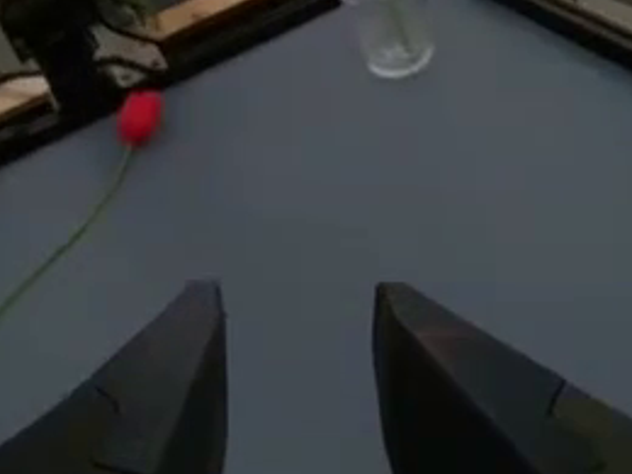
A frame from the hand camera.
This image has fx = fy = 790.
**please estimate depth for the surface at (66, 139)
(Unit: cm) A rough figure will do. Use a full sentence.**
The z-distance from the camera to the surface at (66, 139) is 72cm.

**Give the depth of the surface at (562, 288) relative to the camera. (Unit: cm) A rough figure will do. Use a full sentence.**
The distance between the lens and the surface at (562, 288) is 45cm.

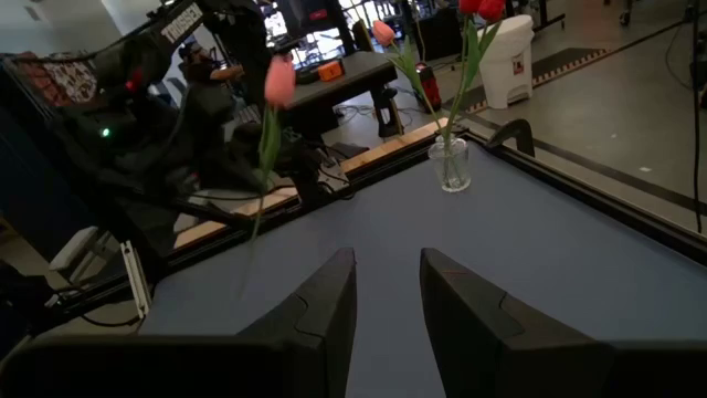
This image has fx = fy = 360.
**please estimate depth for the surface at (562, 90)
(Unit: cm) A rough figure will do. Use a full sentence.**
The z-distance from the camera to the surface at (562, 90) is 289cm.

**Give the depth of the surface at (87, 248) relative to the camera. (Unit: cm) A rough figure will do. Use a full sentence.**
The distance between the lens and the surface at (87, 248) is 162cm.

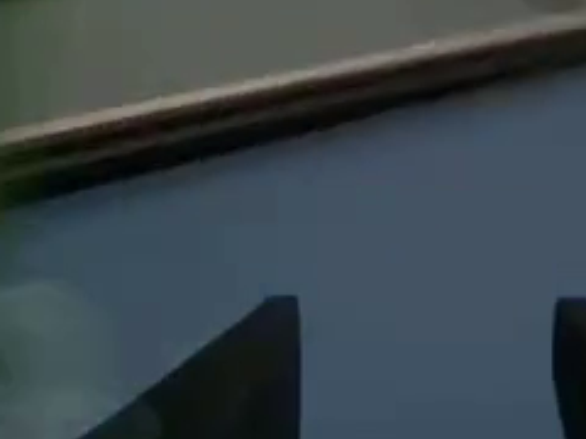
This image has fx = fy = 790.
**please estimate depth for the surface at (147, 315)
(Unit: cm) A rough figure will do. Use a full sentence.**
The z-distance from the camera to the surface at (147, 315) is 33cm.

**Give the depth of the surface at (72, 423) relative to the camera. (Unit: cm) A rough figure will do. Use a full sentence.**
The distance between the lens and the surface at (72, 423) is 30cm.

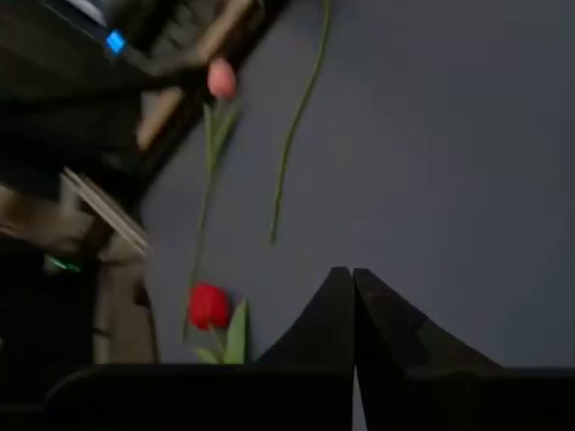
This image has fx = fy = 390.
**please estimate depth for the surface at (283, 34)
(Unit: cm) A rough figure will do. Use a full sentence.**
The z-distance from the camera to the surface at (283, 34) is 47cm.

**Give the depth of the surface at (13, 20) relative to the camera. (Unit: cm) A rough figure will do. Use a full sentence.**
The distance between the lens and the surface at (13, 20) is 133cm.

